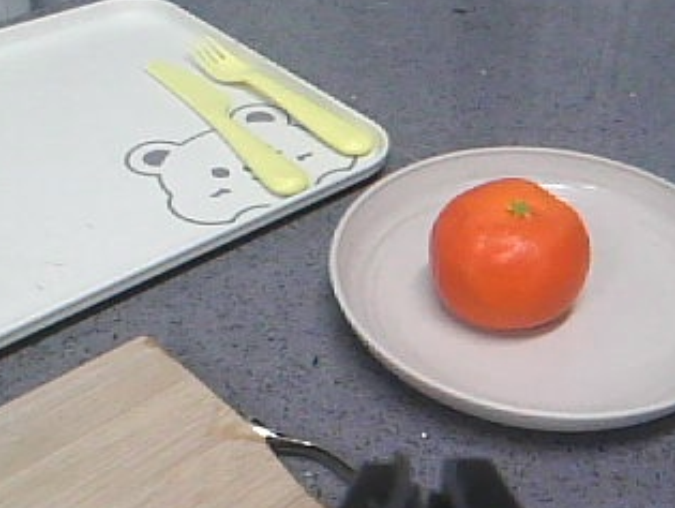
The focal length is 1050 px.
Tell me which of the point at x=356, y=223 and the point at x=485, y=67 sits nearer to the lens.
point at x=356, y=223
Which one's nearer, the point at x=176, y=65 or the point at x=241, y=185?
point at x=241, y=185
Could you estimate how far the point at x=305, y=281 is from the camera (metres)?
0.509
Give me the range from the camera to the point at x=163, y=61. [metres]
0.679
